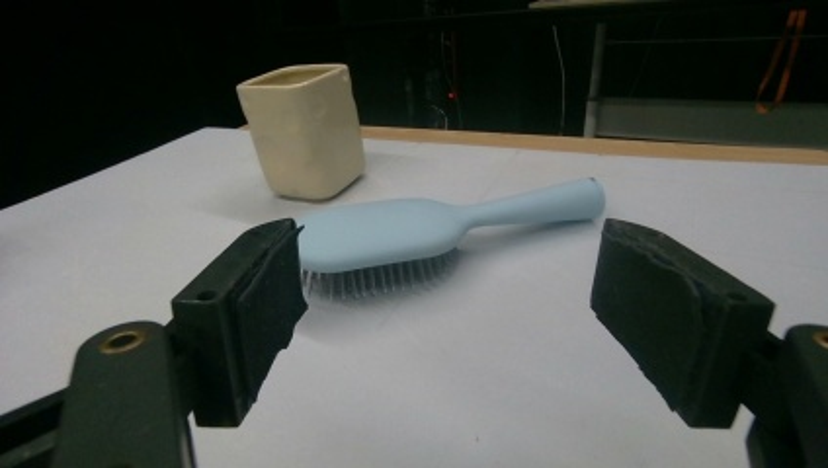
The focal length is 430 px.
Prompt: would the cup be more than 40 millimetres across
Return a boolean.
Response: true

Prompt: Which is nearer to the camera, would you say: the handle or the brush? Tell me briefly.
Response: The brush is in front.

Prompt: 10 millimetres wide hole, the handle pass or not
Return a boolean.
Response: false

